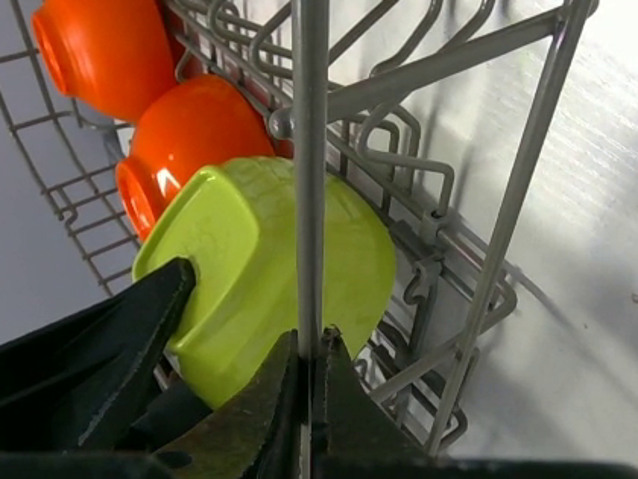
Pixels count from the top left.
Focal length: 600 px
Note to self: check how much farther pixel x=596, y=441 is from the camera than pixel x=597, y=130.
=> About 1.8 in.
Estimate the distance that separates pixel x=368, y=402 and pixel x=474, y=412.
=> About 7.0 in.
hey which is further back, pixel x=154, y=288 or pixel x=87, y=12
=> Pixel x=87, y=12.
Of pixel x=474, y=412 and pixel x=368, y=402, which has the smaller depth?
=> Pixel x=368, y=402.
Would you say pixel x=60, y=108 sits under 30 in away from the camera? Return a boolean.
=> True
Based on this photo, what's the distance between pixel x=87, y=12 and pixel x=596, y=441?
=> About 12.6 in.
